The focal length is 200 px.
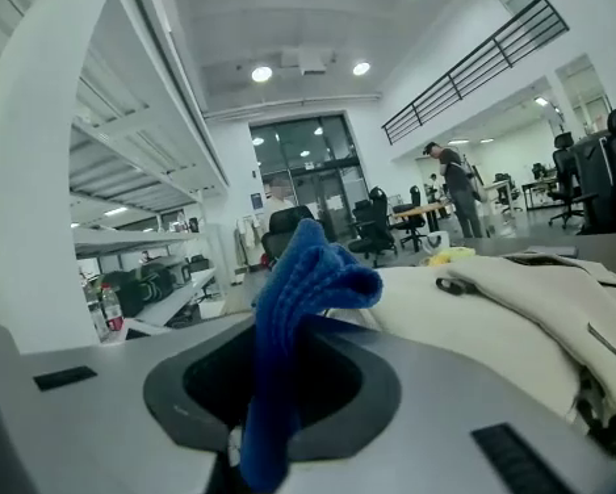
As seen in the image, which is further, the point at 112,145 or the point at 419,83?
the point at 419,83

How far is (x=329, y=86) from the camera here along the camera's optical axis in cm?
539.1

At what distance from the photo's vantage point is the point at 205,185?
4.69 meters

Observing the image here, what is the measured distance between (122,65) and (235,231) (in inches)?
190.78

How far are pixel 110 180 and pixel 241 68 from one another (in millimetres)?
5639

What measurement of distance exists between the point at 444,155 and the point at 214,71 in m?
5.91

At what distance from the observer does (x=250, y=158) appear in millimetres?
5297

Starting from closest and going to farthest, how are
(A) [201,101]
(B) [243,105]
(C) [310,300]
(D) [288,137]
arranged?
(C) [310,300]
(A) [201,101]
(B) [243,105]
(D) [288,137]

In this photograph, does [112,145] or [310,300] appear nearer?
[310,300]

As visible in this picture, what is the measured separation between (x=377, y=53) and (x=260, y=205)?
6.04 meters

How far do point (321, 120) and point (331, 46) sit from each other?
2428 millimetres

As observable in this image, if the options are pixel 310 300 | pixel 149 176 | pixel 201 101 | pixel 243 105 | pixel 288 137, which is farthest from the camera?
pixel 288 137

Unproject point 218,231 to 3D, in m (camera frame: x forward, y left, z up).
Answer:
(5.134, 2.473, 0.378)

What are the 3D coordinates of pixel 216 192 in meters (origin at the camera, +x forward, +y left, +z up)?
(5.079, 2.607, 1.520)

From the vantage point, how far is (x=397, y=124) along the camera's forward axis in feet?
18.42

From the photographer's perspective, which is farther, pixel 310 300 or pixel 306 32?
pixel 306 32

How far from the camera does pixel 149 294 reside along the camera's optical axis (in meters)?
0.98

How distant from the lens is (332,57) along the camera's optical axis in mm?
4319

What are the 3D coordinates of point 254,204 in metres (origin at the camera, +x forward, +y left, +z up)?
(5.421, 1.534, 1.211)

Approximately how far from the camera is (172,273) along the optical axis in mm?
1329

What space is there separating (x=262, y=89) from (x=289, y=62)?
1284 mm

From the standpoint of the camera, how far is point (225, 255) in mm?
5320

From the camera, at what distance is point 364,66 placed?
4.28 meters
